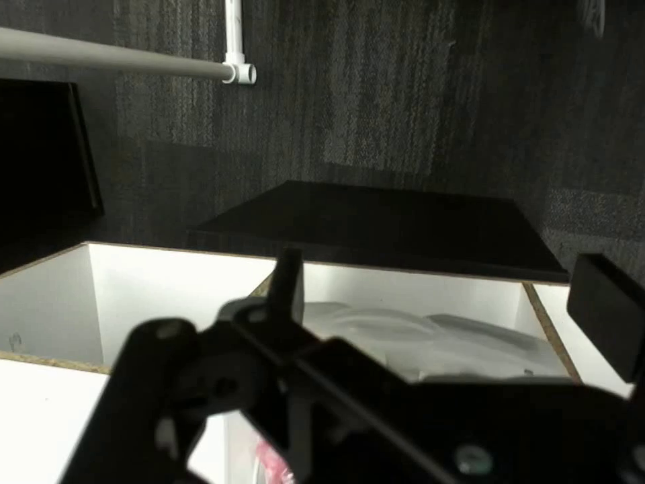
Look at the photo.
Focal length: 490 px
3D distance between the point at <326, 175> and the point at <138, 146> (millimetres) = 461
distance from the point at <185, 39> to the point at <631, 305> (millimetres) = 1142
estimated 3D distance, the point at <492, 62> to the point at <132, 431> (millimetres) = 1031
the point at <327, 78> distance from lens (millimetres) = 1048
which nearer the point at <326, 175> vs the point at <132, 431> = point at <132, 431>
